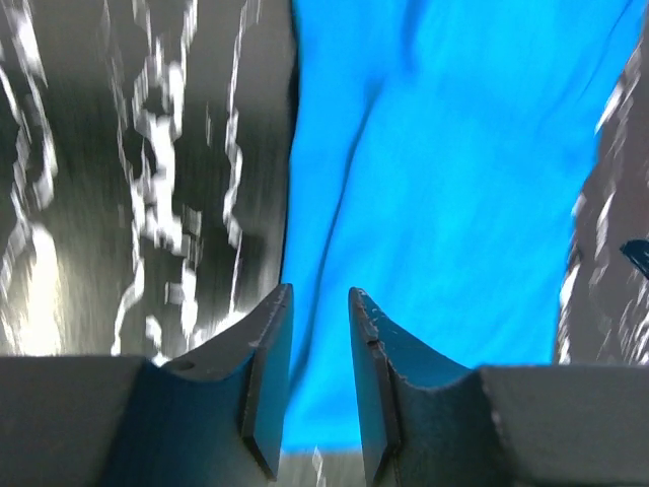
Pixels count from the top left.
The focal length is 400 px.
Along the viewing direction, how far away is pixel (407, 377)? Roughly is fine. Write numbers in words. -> Seven centimetres
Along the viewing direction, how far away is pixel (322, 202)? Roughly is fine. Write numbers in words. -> Twenty-three centimetres
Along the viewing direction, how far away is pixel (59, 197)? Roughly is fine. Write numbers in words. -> Nineteen centimetres
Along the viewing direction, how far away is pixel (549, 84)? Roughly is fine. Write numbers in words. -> Twenty-nine centimetres
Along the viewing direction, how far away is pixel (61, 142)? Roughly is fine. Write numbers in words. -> Nineteen centimetres
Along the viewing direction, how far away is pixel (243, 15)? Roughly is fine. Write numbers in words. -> Twenty-one centimetres
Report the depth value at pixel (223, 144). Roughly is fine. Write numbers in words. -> Twenty-two centimetres
